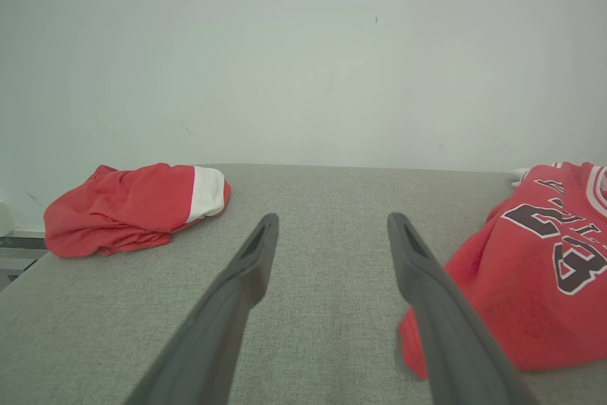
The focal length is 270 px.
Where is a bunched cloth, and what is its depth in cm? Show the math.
Position in the image: (133, 205)
Edges: (44, 214), (227, 203)
Size in the image = sqrt((227 - 44)^2 + (214 - 203)^2) = 183 px
Real size ≈ 19.9 cm
Depth = focal length * real size / size in the image = 270 * 19.9 / 183 = 29.4 cm
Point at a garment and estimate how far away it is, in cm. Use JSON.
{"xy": [565, 270], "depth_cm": 22.4}
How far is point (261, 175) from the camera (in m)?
0.437
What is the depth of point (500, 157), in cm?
65.6
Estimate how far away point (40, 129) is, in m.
0.592
